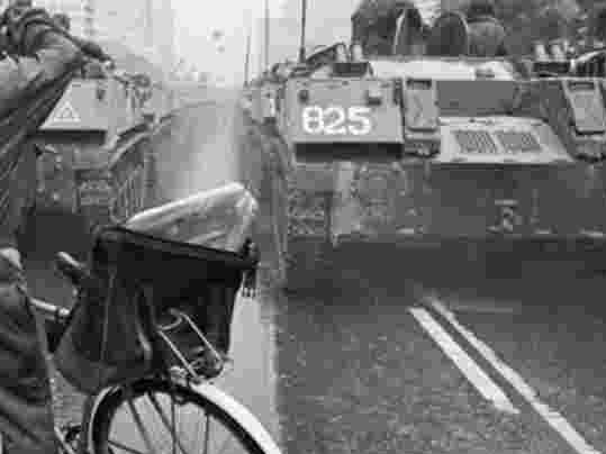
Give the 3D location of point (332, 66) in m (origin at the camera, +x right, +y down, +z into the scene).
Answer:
(0.23, -1.33, 7.90)

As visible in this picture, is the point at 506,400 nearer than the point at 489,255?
Yes

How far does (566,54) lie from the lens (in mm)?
9442

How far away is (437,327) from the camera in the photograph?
6261 millimetres

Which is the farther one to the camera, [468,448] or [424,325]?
[424,325]

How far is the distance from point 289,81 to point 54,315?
15.1ft

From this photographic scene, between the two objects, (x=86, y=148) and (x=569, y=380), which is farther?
(x=86, y=148)

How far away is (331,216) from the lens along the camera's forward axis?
6.63 meters

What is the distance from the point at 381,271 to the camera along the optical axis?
7900 mm

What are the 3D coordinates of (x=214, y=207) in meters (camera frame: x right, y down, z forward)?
(-0.27, -0.06, 2.80)

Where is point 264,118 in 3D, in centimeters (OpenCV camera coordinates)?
(-45, -126, 1094)

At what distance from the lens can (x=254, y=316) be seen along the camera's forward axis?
256 inches

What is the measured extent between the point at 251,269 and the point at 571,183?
4.41 metres

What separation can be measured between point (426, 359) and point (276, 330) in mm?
1063

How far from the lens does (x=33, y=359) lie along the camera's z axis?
9.10ft

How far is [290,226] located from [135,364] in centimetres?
391

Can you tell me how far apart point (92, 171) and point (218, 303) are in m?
5.42

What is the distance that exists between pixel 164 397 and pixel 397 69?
6.72m

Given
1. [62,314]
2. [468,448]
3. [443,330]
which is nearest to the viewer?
[62,314]

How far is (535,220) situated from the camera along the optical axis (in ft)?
22.1

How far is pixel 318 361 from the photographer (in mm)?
5472

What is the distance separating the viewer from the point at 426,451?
13.7ft

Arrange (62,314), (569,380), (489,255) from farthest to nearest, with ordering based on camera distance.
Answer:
(489,255)
(569,380)
(62,314)
